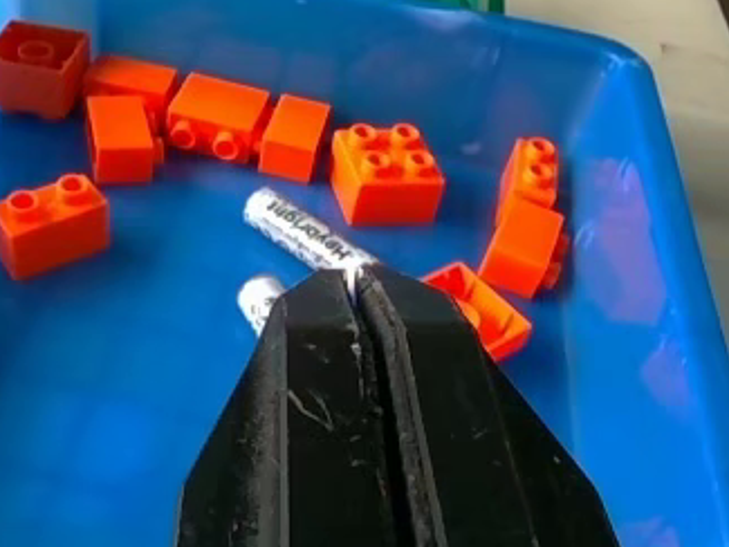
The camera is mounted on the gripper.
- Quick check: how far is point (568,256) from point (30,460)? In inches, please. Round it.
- 7 inches
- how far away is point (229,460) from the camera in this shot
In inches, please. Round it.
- It's about 3 inches away.
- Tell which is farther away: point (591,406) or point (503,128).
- It would be point (503,128).
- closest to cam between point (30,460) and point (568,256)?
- Should be point (30,460).
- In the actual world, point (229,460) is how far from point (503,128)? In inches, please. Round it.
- They're about 10 inches apart.
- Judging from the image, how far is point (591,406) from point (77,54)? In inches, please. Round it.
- Straight line: 8 inches.
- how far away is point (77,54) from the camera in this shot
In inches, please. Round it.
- 12 inches, roughly.
